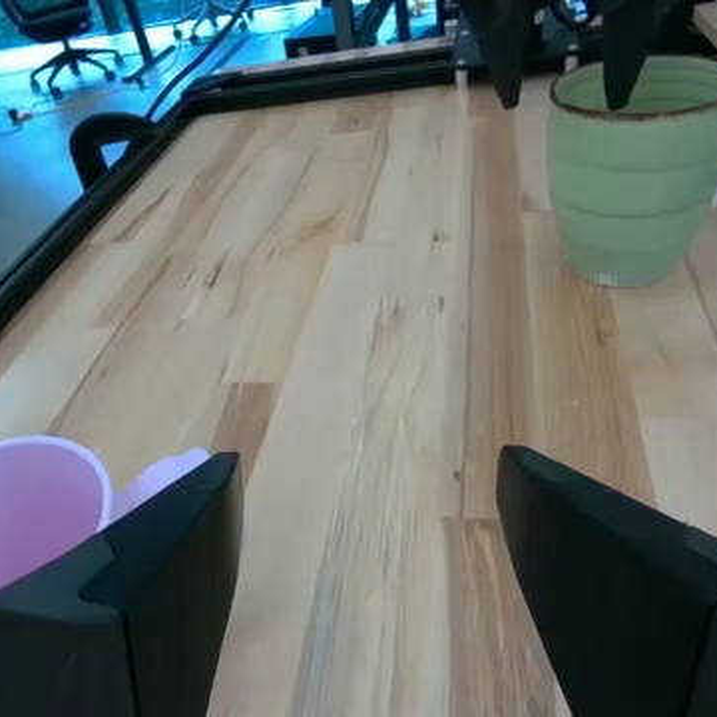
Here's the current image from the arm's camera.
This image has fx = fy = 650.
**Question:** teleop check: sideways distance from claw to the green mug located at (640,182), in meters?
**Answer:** 0.151 m to the right

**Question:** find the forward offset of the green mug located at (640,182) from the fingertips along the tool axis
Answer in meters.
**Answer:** 0.229 m

